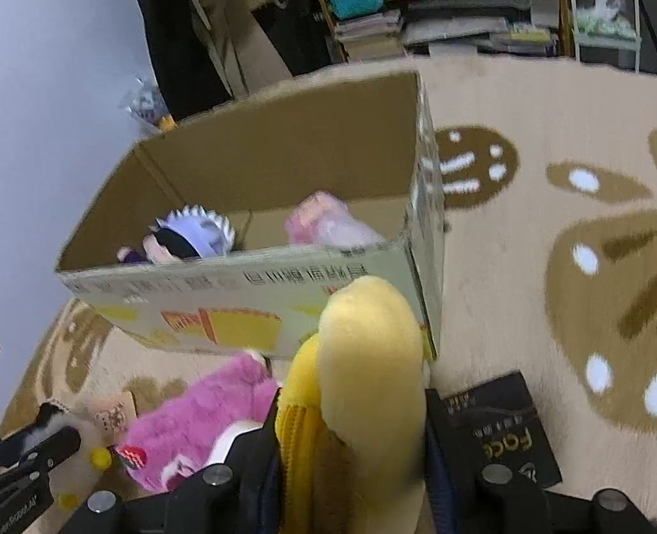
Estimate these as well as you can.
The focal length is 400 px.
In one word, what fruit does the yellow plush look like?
banana

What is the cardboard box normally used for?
storing or shipping things

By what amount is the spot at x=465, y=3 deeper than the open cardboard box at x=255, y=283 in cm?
71.9 centimeters

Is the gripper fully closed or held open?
held open

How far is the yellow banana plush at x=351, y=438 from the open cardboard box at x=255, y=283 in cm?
10.8 centimeters

